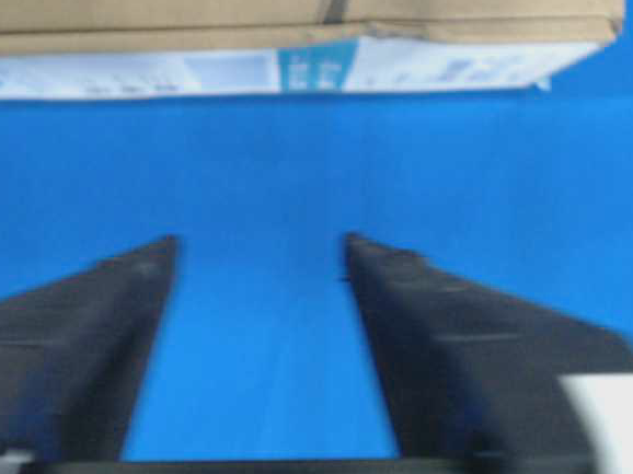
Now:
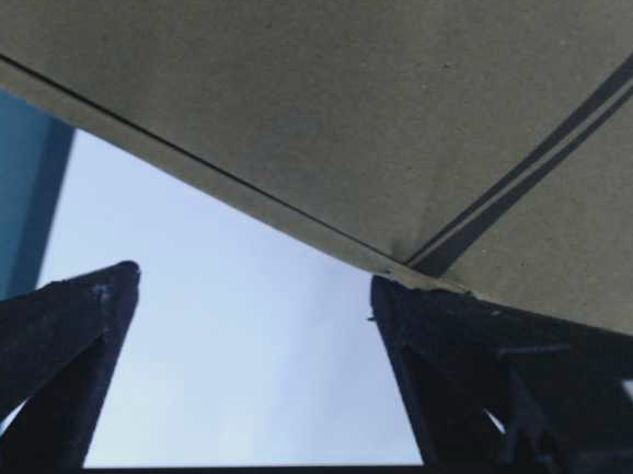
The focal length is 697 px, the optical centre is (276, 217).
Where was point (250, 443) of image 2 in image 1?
out of view
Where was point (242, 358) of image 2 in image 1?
out of view
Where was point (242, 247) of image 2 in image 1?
out of view
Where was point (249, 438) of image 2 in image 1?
out of view
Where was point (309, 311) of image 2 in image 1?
out of view
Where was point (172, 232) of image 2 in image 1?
out of view
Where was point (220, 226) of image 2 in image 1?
out of view
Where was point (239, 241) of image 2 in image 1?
out of view
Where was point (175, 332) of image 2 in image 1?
out of view
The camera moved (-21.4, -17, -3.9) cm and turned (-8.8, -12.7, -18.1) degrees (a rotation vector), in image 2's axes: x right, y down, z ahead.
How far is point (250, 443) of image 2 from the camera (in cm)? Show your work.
Match in image 1: out of view, so can't triangulate
Depth ~ 38.0 cm
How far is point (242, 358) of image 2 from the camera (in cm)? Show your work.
Match in image 1: out of view, so can't triangulate
Depth ~ 37.2 cm
